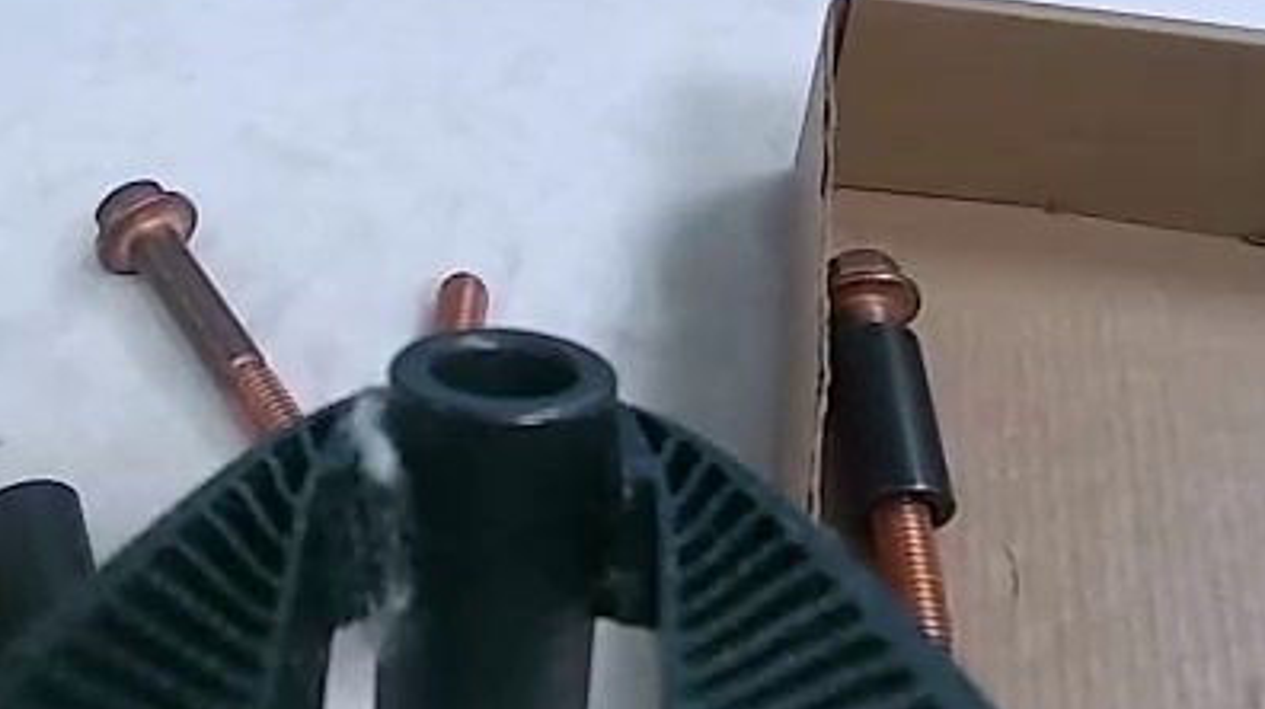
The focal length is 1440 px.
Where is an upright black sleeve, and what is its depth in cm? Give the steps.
Position in the image: (487, 592)
Opposite edges: (407, 538), (618, 547)
Apparent size = √((618 - 407)² + (547 - 538)²) = 211 px
Actual size ≈ 1.8 cm
Depth = focal length · actual size / apparent size = 1440 · 1.8 / 211 = 12.3 cm
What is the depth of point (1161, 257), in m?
0.293
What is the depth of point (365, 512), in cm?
11.7
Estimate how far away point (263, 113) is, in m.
0.313
